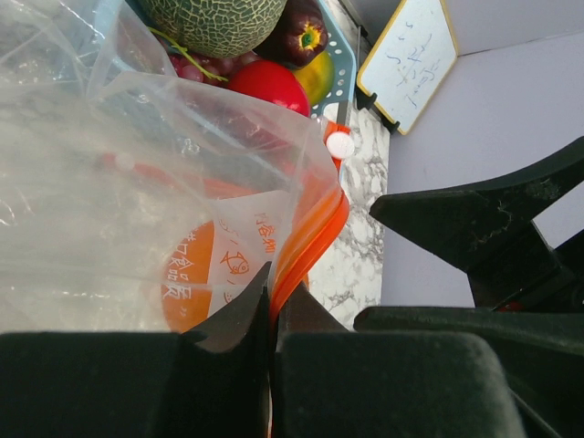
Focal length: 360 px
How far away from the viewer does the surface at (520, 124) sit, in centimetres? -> Roughly 73.1 centimetres.
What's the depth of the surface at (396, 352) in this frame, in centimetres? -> Roughly 3.2 centimetres.
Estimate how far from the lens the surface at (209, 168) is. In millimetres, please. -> Roughly 200 millimetres.
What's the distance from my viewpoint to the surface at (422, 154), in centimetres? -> Roughly 83.1 centimetres.
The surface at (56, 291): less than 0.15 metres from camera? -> Nope.
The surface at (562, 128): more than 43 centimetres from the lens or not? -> Yep.
